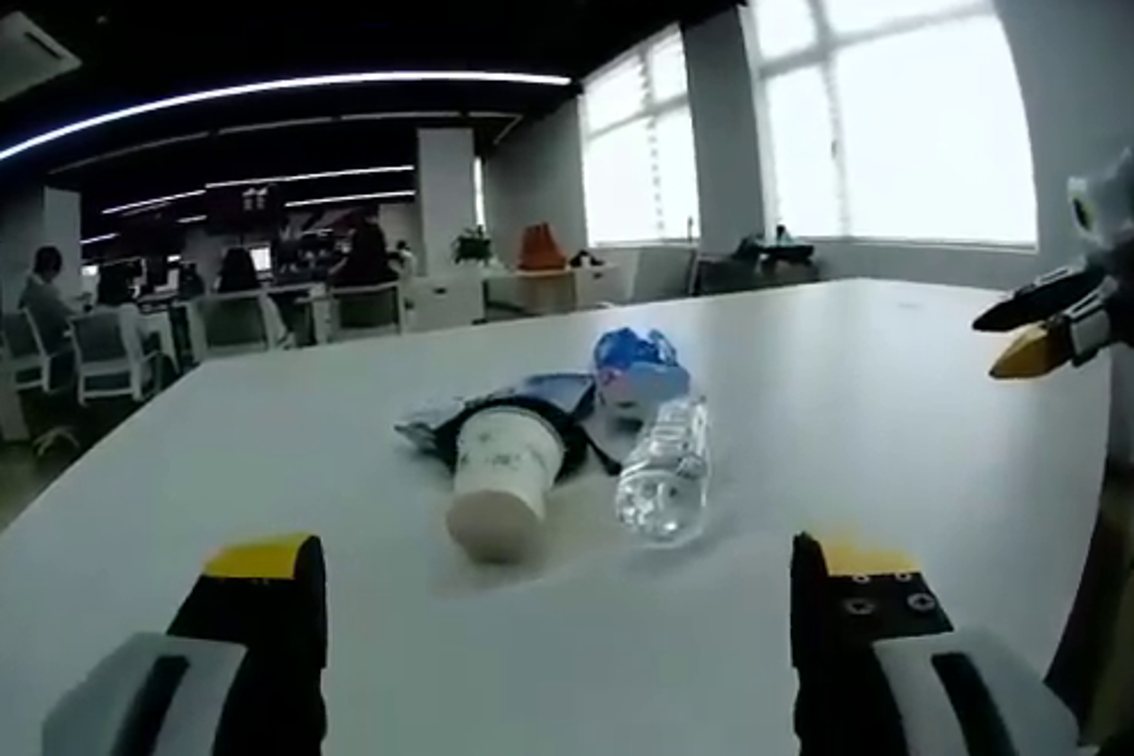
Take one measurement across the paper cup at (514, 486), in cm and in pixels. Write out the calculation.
Physical size ≈ 5.3 cm
Edge pixels: (457, 478), (548, 491)
Apparent size = √((548 - 457)² + (491 - 478)²) = 92 px
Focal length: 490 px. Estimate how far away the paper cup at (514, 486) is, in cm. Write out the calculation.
Distance = focal length × physical size / apparent size = 490 × 5.3 / 92 = 28.2 cm
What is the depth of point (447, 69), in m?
4.118
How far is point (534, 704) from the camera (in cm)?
15.5
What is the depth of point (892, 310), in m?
0.958
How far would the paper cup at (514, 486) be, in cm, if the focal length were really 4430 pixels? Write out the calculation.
Distance = focal length × physical size / apparent size = 4430 × 5.3 / 92 = 255.2 cm
